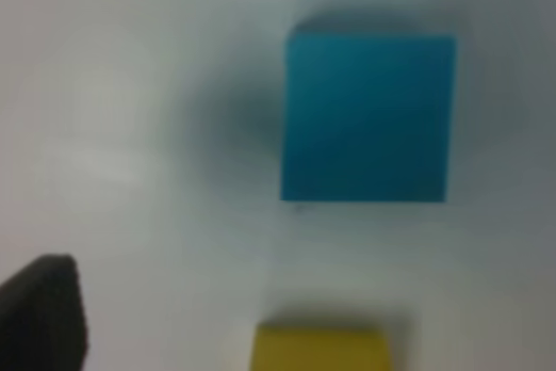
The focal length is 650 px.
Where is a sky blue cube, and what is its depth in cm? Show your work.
Position in the image: (371, 96)
Opposite edges: (366, 200), (371, 34)
Size in pixels = √((371 - 366)² + (200 - 34)²) = 166 px
True size ≈ 3.8 cm
Depth = focal length · true size / size in pixels = 650 · 3.8 / 166 = 14.9 cm
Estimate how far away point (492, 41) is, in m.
0.181
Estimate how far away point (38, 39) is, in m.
0.179
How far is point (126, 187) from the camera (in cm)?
18.5
